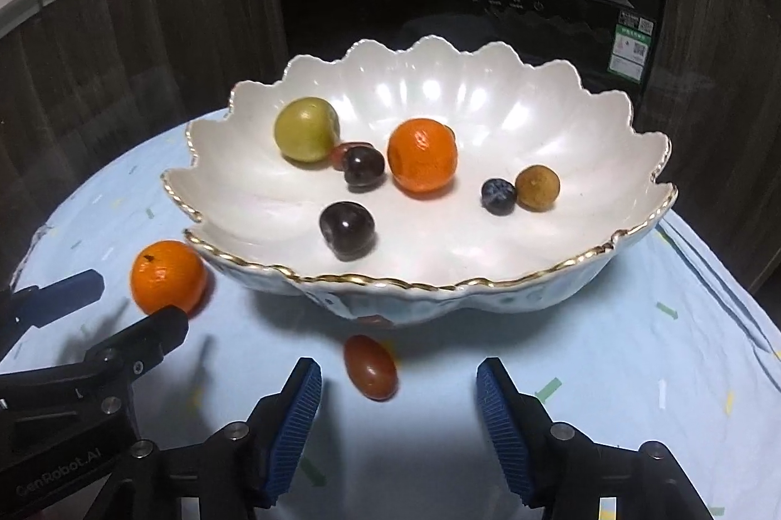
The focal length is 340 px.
Question: A vertical line sweeps across the photo from left to right. Which does it reach last, the loose orange at (168, 276) or the black built-in appliance at (477, 11)?
Options: the black built-in appliance | the loose orange
Answer: the black built-in appliance

Question: If the camera may only move in a straight line, which of the black built-in appliance at (477, 11) or the small red-brown fruit at (370, 367) is the shorter trip to bump?
Options: the black built-in appliance | the small red-brown fruit
Answer: the small red-brown fruit

Question: If this scene were split into depth-ordered layers for compositing, would the layer for the green fruit at (306, 129) sit below the layer for the black built-in appliance at (477, 11)?
Options: no | yes
Answer: no

Question: If a tracker's offset is estimated x minus true x (rightward positive), and it put the estimate on the green fruit at (306, 129) when the truth was the loose orange at (168, 276), is the offset positive or negative?
Options: positive | negative
Answer: positive

Question: Suppose wrapping paper unrolled sideways across the frame reached the black built-in appliance at (477, 11) first and the green fruit at (306, 129) second. Which edge, left or right, did it start at?
Options: left | right
Answer: right

Question: If they were matching objects, which would take up more pixels in this wrist-camera shot, the green fruit at (306, 129) or the small red-brown fruit at (370, 367)?
Options: the green fruit | the small red-brown fruit
Answer: the small red-brown fruit

